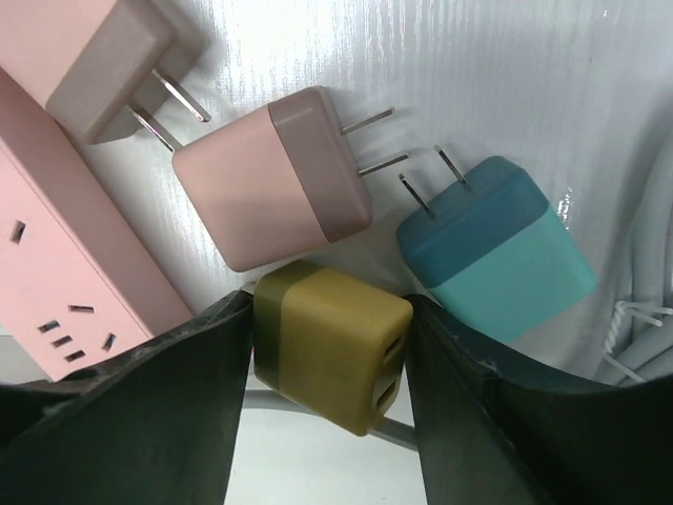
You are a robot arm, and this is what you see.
### If the aim is to nudge the yellow plug at x=330, y=331 so it ends up nearer the pink power strip, should the gripper contact the yellow plug at x=330, y=331 on its left or right side from the camera's perspective?
right

### Sorting the yellow plug at x=330, y=331 and the teal plug at x=489, y=247 by pixel x in ascending order, which comes first, the yellow plug at x=330, y=331 or the teal plug at x=489, y=247?
the yellow plug

### Which way should the pink power strip slide to get closer to the centre of the photo, right or left?
right

